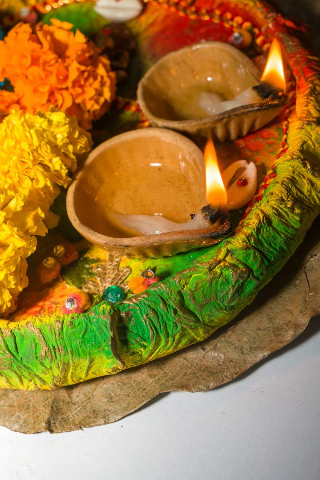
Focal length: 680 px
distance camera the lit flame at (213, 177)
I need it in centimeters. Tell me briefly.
The z-distance from the camera to the lit flame at (213, 177) is 24.9 centimeters.
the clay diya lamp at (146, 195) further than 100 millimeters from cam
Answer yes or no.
yes
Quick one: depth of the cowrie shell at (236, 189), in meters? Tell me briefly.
The cowrie shell at (236, 189) has a depth from the camera of 0.262 meters.
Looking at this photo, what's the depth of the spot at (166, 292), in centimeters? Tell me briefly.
The range from the camera to the spot at (166, 292) is 23.3 centimeters.
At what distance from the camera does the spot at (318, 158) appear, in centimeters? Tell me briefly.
In this image, the depth of the spot at (318, 158) is roughly 25.6 centimeters.
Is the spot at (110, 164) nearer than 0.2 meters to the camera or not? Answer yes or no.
no
